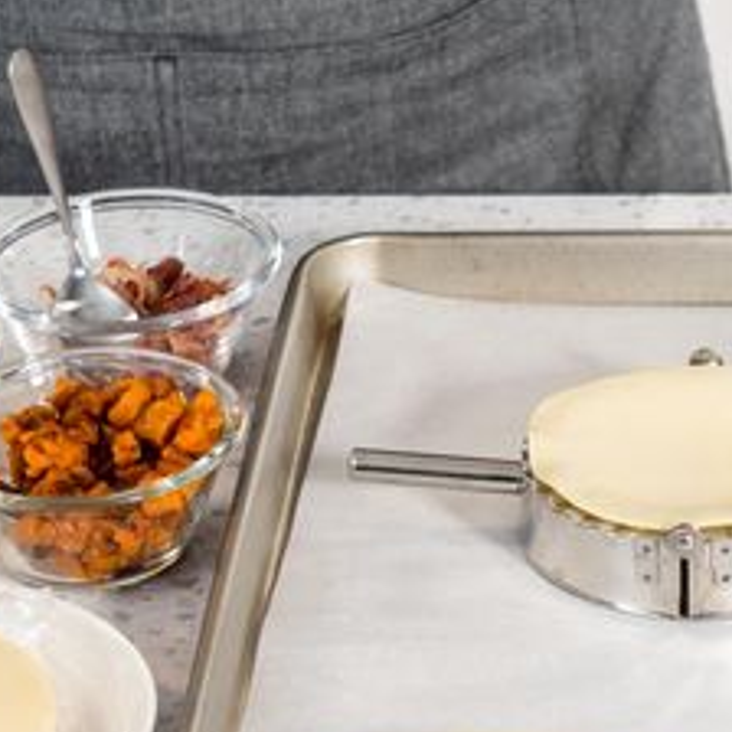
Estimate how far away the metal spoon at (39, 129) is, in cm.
124.3
